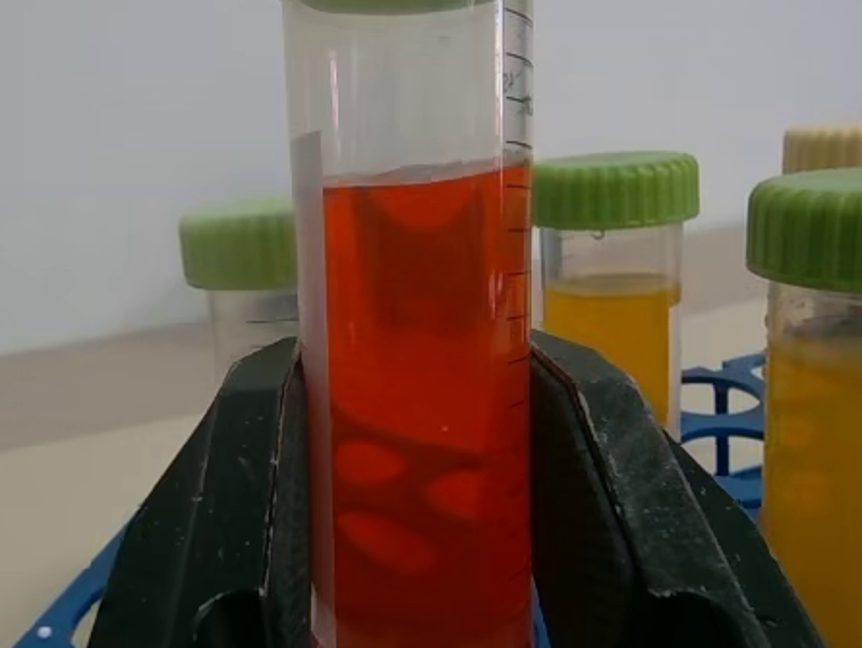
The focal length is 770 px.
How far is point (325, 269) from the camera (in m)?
0.084
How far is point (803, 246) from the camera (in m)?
0.093
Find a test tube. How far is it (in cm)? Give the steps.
Location: (611, 211)
Edges: (544, 294), (681, 294)
Size in pixels = 681 - 544 = 137 px
Actual size ≈ 2.8 cm
Depth = focal length · actual size / size in pixels = 770 · 2.8 / 137 = 15.7 cm
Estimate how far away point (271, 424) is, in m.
0.075
